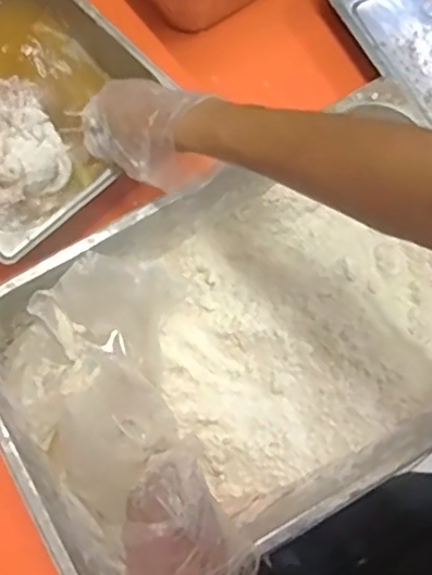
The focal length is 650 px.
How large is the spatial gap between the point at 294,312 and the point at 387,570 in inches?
11.14

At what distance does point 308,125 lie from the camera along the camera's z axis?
0.480 meters

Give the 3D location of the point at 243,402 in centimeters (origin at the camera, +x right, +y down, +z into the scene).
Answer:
(2.7, 12.7, 74.4)

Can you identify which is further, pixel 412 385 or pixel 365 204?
pixel 412 385

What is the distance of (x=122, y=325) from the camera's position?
647mm

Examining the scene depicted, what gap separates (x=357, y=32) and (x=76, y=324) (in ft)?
1.779

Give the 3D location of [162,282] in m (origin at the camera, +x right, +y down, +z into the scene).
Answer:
(-0.057, -0.006, 0.669)

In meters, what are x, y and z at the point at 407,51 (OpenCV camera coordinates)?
(0.251, -0.317, 0.899)

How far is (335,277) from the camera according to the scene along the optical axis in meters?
0.756

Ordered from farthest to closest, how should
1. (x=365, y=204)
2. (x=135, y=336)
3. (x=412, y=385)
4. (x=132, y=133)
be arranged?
(x=412, y=385) > (x=135, y=336) > (x=132, y=133) > (x=365, y=204)

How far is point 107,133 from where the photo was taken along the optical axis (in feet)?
2.017

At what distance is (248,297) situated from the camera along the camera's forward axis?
76.5cm

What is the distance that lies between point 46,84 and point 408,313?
0.497 metres

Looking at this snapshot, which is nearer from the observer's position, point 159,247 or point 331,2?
point 159,247

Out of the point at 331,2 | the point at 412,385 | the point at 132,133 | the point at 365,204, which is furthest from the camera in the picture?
the point at 331,2

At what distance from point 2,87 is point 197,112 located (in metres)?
0.298

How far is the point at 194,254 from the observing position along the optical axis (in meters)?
0.756

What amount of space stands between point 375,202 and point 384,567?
0.959 ft

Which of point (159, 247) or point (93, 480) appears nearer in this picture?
point (93, 480)

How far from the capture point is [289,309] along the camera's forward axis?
2.449ft

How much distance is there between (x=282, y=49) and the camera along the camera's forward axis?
2.856 feet

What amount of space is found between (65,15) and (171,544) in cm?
60.7

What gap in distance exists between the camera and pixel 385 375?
726 millimetres
